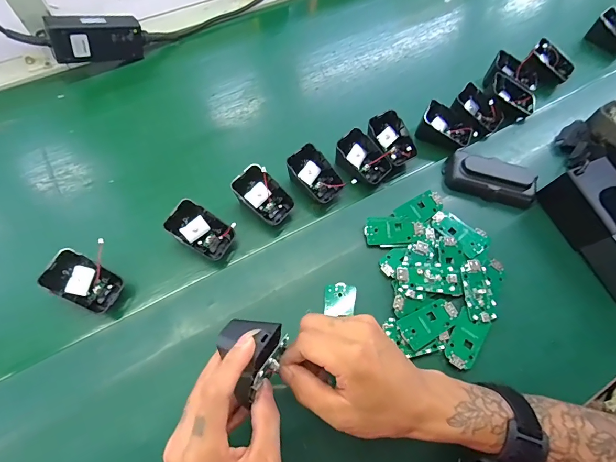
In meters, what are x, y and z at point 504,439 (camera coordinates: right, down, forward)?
(0.150, 0.159, 0.271)

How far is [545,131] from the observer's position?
498 mm

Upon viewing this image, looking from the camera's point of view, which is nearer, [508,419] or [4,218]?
[508,419]

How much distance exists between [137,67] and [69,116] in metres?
0.130

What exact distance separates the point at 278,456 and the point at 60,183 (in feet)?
1.418

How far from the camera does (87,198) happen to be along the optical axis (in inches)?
18.77

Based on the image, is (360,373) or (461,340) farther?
(461,340)

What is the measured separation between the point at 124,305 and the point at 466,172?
41.8 cm

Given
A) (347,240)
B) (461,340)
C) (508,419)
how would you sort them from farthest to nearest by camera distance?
(347,240), (461,340), (508,419)

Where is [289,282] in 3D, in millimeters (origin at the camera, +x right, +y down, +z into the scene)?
(-20, 55, 380)

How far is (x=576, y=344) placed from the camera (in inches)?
14.70

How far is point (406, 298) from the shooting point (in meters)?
0.370

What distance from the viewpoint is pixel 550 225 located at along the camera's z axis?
0.427m

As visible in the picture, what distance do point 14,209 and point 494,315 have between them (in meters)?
0.564

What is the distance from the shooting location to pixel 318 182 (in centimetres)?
43.0

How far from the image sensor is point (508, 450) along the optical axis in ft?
0.890

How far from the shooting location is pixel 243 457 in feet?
0.792

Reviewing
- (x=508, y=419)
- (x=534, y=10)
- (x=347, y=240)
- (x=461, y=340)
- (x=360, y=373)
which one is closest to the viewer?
(x=360, y=373)

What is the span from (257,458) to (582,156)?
20.03 inches

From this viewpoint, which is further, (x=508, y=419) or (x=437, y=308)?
(x=437, y=308)

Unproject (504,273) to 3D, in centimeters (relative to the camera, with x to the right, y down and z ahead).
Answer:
(21.8, 4.7, 39.4)

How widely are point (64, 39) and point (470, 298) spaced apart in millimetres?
597

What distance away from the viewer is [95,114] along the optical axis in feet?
1.721
